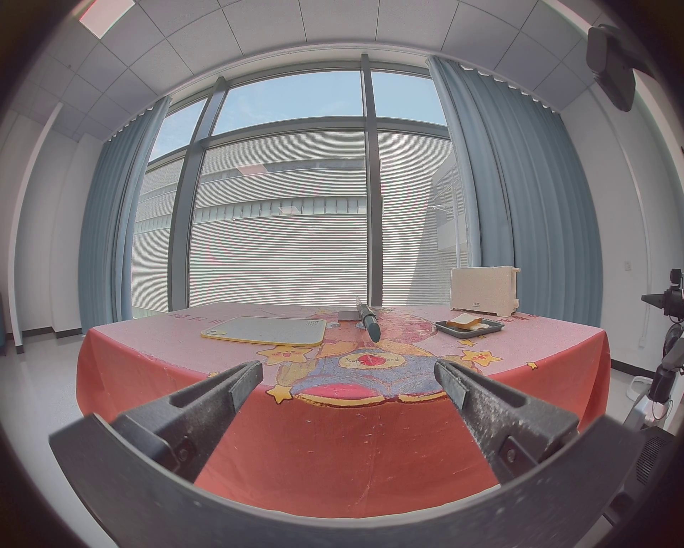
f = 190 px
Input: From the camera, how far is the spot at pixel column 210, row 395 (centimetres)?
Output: About 5.6 centimetres
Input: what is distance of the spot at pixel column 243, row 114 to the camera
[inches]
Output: About 47.7 inches
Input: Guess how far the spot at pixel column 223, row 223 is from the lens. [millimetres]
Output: About 1199 millimetres
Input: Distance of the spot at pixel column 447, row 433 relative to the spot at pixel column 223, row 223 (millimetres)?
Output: About 1536 millimetres
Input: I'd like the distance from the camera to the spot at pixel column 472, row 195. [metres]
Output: About 0.913 metres
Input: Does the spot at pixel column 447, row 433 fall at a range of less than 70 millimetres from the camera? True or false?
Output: False
